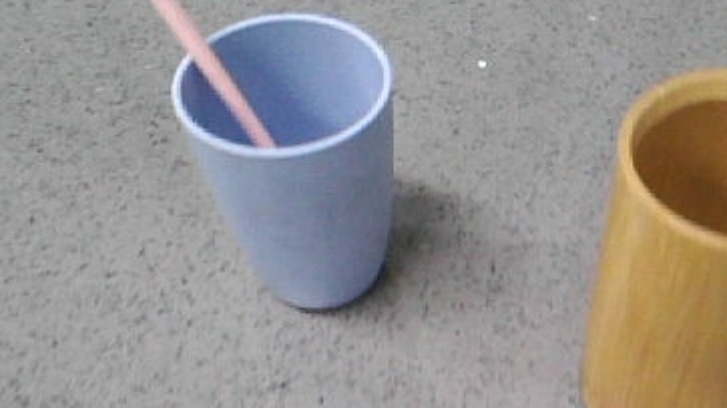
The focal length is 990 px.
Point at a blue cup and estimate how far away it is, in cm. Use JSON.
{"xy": [304, 204], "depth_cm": 36.0}
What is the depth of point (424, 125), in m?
0.505
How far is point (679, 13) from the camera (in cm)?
56.5
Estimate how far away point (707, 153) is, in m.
0.345
